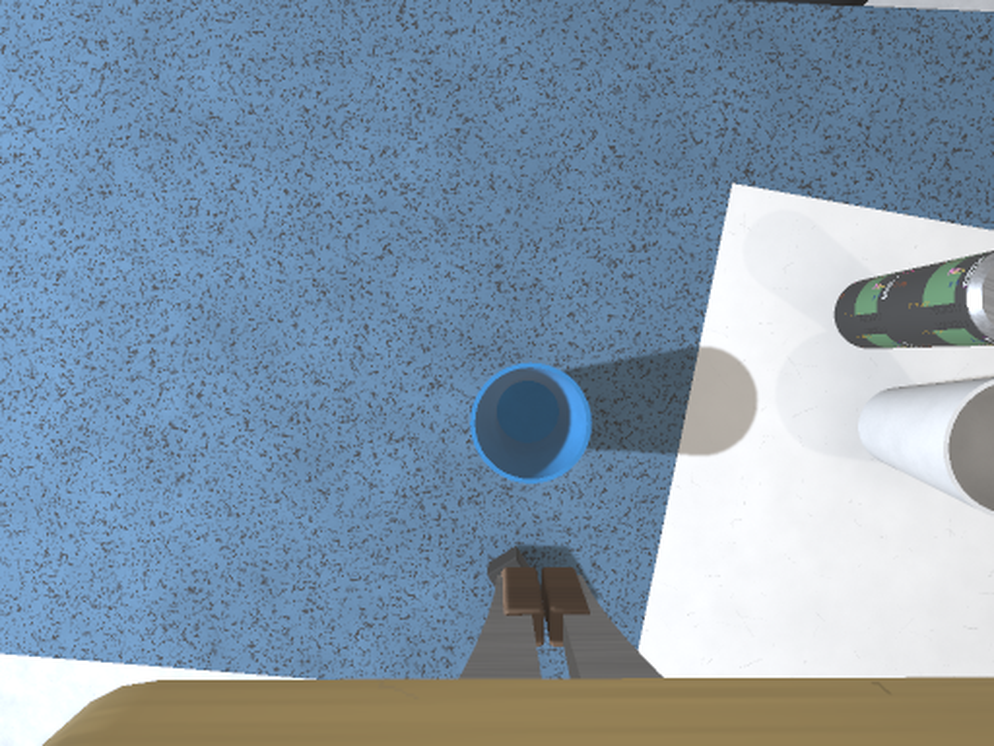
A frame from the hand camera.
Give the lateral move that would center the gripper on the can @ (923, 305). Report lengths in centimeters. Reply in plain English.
About 24.6 centimetres to the right.
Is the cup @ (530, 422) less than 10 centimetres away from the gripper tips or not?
No.
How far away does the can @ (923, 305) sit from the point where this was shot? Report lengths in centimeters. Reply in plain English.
Depth: 33.6 centimetres.
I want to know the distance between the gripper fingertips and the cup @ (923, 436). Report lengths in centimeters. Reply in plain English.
The fingertips are 34.0 centimetres from the cup @ (923, 436).
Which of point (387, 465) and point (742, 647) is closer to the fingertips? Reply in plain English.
The closer one is point (387, 465).
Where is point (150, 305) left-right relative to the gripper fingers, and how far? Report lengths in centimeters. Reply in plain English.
It comes to 28.6 centimetres to the left.
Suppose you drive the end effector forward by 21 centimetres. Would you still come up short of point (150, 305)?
Yes.
